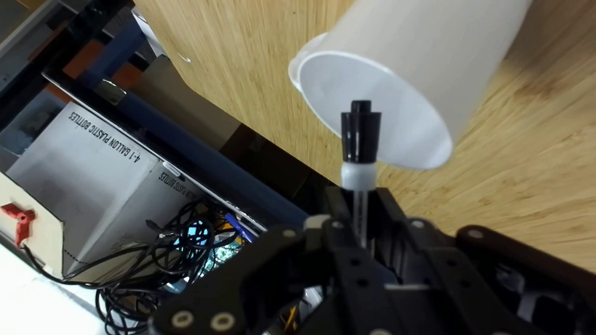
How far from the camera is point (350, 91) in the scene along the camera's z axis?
0.16 meters

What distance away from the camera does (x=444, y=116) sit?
0.12 meters

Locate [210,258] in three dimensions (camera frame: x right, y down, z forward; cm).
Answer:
(-22.6, 23.2, 88.5)

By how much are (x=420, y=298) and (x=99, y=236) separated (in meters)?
0.77

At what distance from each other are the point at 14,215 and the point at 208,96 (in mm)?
452

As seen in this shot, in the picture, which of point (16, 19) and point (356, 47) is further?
point (16, 19)

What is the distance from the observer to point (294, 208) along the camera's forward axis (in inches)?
27.09

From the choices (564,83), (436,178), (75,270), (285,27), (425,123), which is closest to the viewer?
(425,123)

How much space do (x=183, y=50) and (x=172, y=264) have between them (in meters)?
0.56

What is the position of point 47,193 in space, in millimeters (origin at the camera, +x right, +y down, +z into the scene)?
(-548, 54, 750)

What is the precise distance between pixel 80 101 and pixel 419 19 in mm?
733

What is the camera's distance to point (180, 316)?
8.3 centimetres

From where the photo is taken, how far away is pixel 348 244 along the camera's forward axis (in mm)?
110

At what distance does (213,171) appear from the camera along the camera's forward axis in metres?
0.68

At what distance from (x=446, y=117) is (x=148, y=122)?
0.68 m

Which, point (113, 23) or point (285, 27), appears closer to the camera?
point (285, 27)

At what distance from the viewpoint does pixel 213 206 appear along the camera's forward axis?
947 mm

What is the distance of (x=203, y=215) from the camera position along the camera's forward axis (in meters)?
0.94

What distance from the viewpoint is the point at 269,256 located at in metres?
0.11

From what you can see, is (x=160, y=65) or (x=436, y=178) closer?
(x=436, y=178)

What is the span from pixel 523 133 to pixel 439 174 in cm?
11.3

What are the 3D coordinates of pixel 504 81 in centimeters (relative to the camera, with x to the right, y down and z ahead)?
(11.8, -5.0, 19.5)

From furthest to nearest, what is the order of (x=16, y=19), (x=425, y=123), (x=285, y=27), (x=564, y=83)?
(x=16, y=19), (x=285, y=27), (x=564, y=83), (x=425, y=123)
